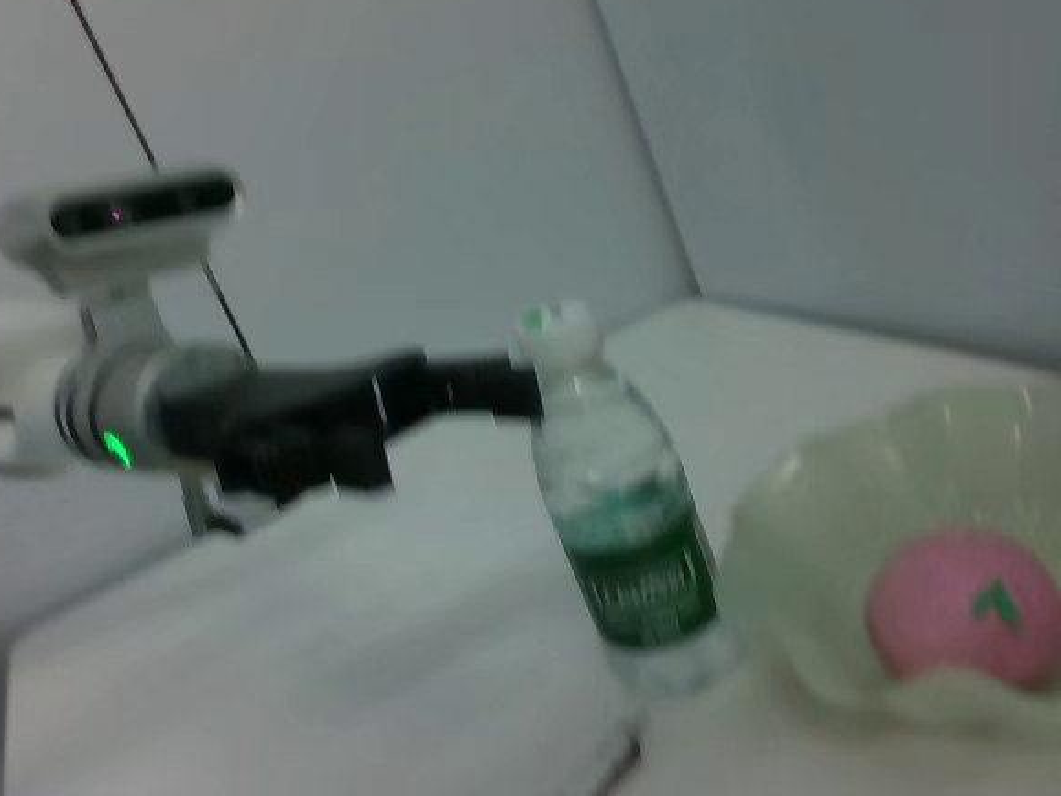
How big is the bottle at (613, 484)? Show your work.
True size ≈ 17.5 cm
Edges: (541, 307), (698, 690)
Size in the image = √((698 − 541)² + (690 − 307)²) = 414 px
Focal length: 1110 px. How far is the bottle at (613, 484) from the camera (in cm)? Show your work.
Distance from the camera = focal length × true size ÷ size in the image = 1110 × 17.5 ÷ 414 = 46.9 cm
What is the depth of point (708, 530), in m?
0.587
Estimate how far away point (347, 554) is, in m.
0.719
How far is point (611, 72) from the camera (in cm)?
88.0
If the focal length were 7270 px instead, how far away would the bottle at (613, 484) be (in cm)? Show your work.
Distance from the camera = focal length × true size ÷ size in the image = 7270 × 17.5 ÷ 414 = 307.3 cm
